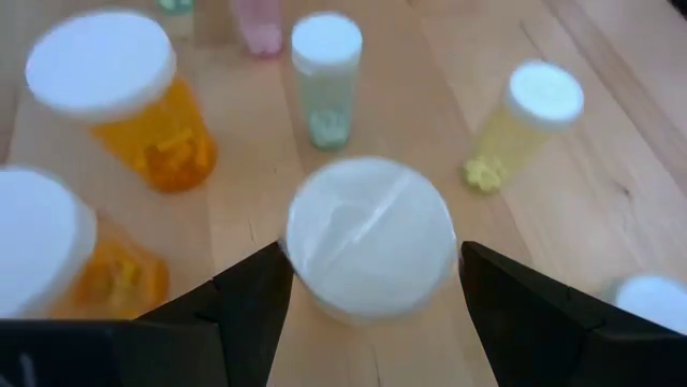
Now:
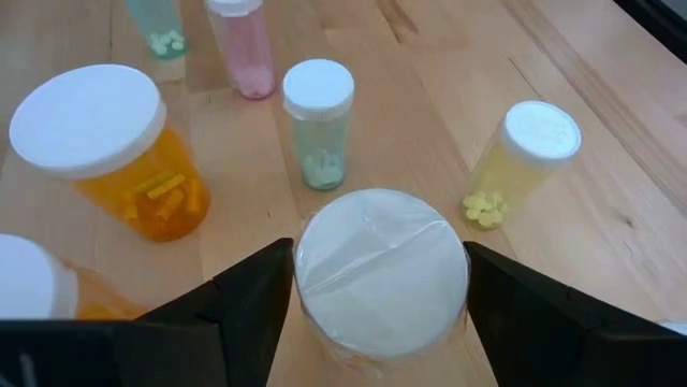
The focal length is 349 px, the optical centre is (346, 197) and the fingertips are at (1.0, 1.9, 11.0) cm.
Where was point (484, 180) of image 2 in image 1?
[485, 143]
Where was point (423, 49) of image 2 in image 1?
[432, 12]
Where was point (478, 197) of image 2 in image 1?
[479, 161]
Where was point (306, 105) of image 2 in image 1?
[314, 59]
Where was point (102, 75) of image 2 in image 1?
[114, 22]
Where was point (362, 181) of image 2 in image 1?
[366, 142]
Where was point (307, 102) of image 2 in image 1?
[315, 56]
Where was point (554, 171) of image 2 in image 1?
[554, 134]
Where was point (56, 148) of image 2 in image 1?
[71, 91]
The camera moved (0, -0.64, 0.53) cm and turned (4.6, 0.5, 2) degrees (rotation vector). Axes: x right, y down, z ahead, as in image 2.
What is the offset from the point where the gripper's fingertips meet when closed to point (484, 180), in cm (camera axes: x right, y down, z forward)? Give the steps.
In image 1: (485, 143)
Lens distortion: small
Without the rotation = (485, 143) rotated by (-4.6, -0.5, -2) degrees = (479, 167)
Disparity in y = 167 - 180 = -13 px
Pixels from centre = 167 - 197 = -30 px
Depth = (focal length * move down - pixels from centre * move ahead) / disparity = (349 * (-0.64) - (-30) * 0.53) / (-13) = (-223.36 - (-15.9)) / (-13) = -207.46 / (-13) = 16.0 cm
Right of the camera = (x - centre x) * depth / focal length = (484 - 346) * 16.0 / 349 = 6.3 cm
Down from the camera = (y - centre y) * depth / focal length = (180 - 197) * 16.0 / 349 = -0.8 cm
From the fingertips = (right, down, depth) - fingertips = (6.3, -0.8, 16.0) - (1.0, 1.9, 11.0) = (5.3, -2.7, 5.0) cm
If I closed now, would that point be between the fingertips? no
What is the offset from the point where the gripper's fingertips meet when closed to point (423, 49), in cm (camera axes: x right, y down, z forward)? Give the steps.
In image 1: (432, 12)
Lens distortion: small
Without the rotation = (432, 12) rotated by (-4.6, -0.5, -2) degrees = (420, 44)
Disparity in y = 44 - 49 = -5 px, too small to triangulate
Depth by eye ~ 24.1 cm
Right of the camera = (x - centre x) * depth / focal length = (423 - 346) * 24.1 / 349 = 5.3 cm
Down from the camera = (y - centre y) * depth / focal length = (49 - 197) * 24.1 / 349 = -10.2 cm
From the fingertips = (right, down, depth) - fingertips = (5.3, -10.2, 24.1) - (1.0, 1.9, 11.0) = (4.3, -12.1, 13.1) cm
If I closed now, would that point be between the fingertips? no
